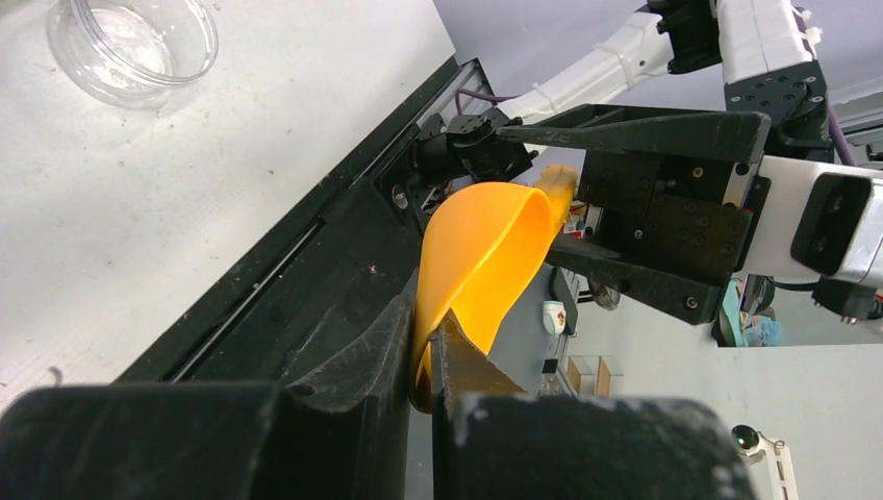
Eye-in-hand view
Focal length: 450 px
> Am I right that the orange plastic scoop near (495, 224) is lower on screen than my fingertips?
no
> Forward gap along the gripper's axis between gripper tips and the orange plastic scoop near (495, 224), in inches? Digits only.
1.1
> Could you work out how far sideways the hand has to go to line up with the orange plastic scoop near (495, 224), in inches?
right by 1.0
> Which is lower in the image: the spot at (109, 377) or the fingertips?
the spot at (109, 377)
